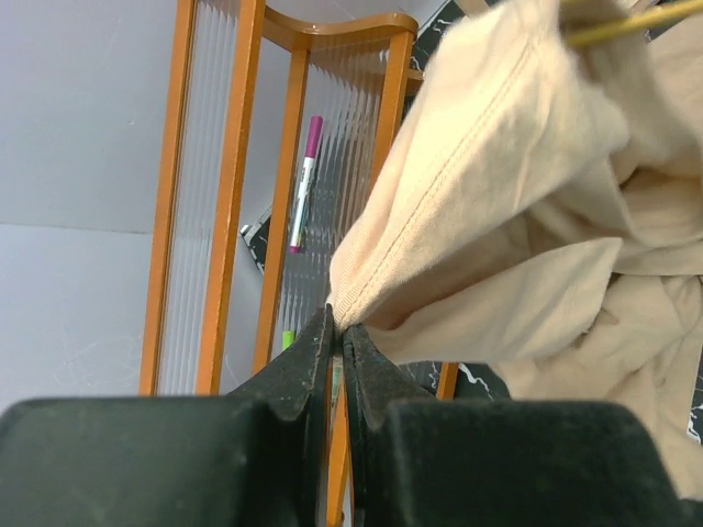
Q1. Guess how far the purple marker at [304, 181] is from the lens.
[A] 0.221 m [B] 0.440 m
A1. [B] 0.440 m

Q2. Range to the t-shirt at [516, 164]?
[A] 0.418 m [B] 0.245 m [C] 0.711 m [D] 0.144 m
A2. [D] 0.144 m

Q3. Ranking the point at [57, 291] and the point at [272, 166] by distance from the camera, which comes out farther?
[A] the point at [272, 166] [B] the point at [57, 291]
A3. [A] the point at [272, 166]

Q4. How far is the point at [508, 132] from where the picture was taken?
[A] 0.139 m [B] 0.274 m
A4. [A] 0.139 m

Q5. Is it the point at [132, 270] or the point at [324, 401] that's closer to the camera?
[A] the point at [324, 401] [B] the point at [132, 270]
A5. [A] the point at [324, 401]

